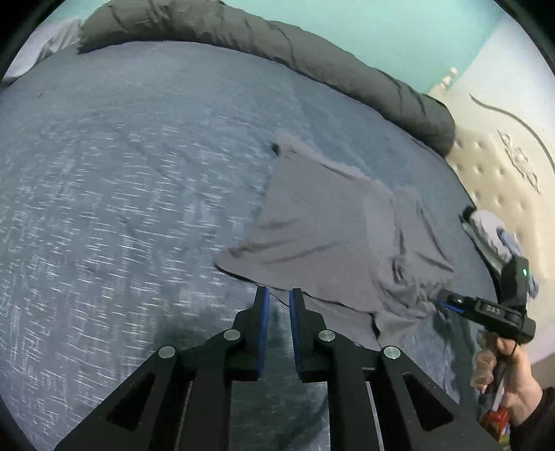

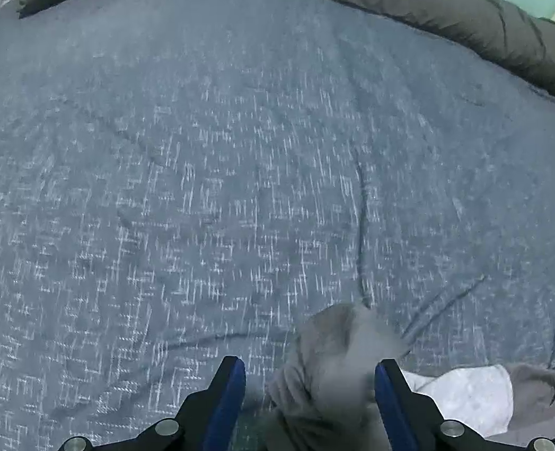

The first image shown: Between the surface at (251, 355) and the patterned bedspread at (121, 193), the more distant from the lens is the patterned bedspread at (121, 193).
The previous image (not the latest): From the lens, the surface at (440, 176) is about 680 mm away.
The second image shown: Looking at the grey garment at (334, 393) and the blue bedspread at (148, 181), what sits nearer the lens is the grey garment.
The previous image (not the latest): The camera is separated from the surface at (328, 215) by 233 mm.
